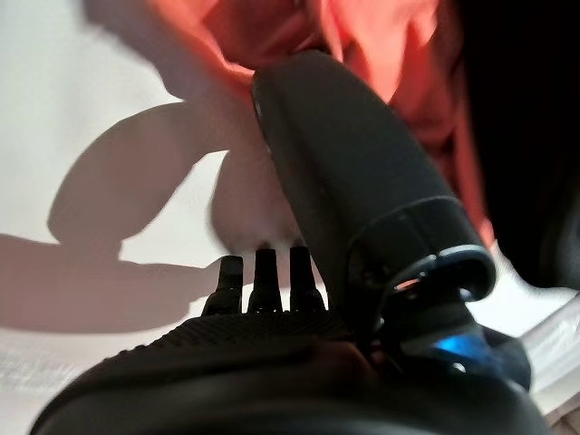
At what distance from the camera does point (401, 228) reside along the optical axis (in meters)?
0.058

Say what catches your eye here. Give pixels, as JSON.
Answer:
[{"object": "red cloth", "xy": [362, 36]}]

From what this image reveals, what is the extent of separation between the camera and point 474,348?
0.186 ft
